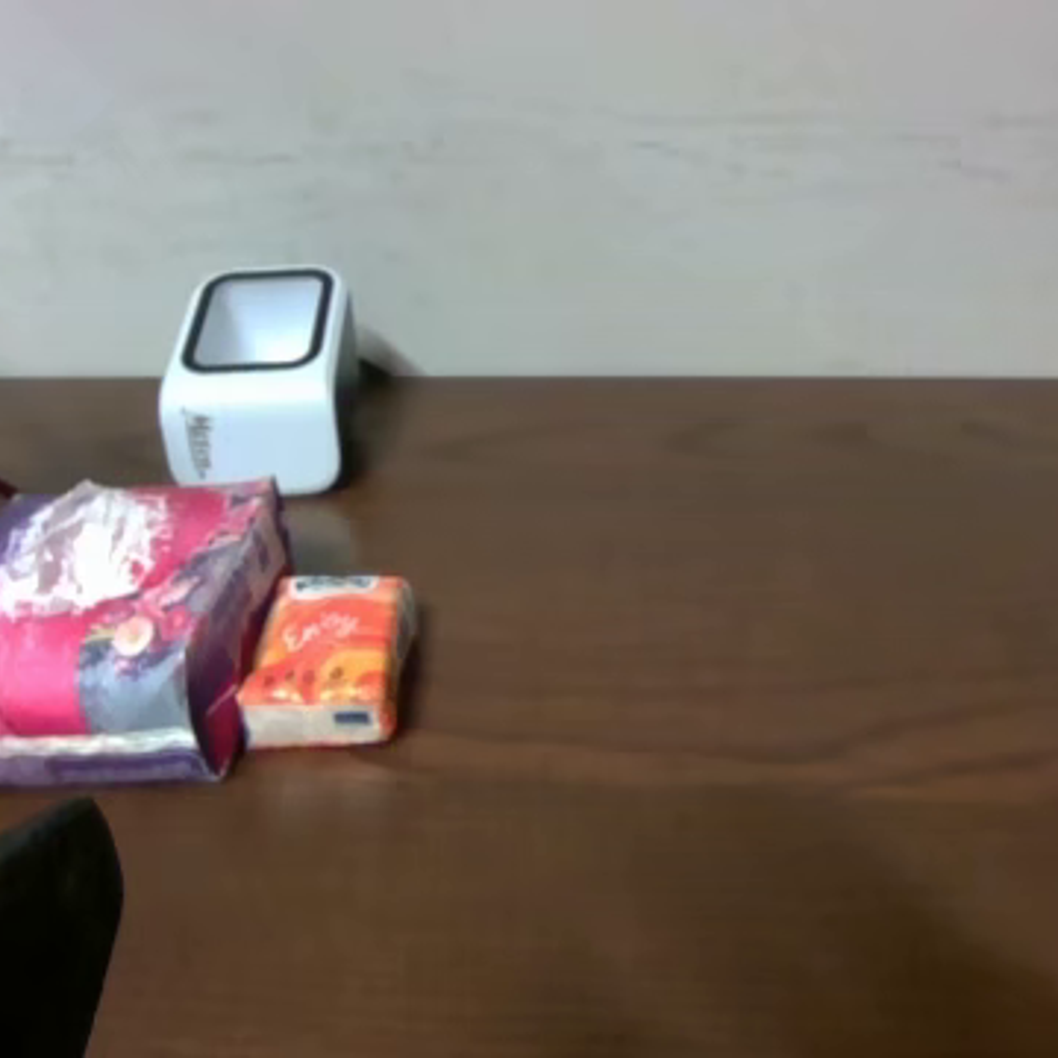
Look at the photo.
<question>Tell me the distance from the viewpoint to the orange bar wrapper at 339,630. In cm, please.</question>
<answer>34.4 centimetres</answer>
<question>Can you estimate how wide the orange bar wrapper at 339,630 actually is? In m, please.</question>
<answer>0.051 metres</answer>
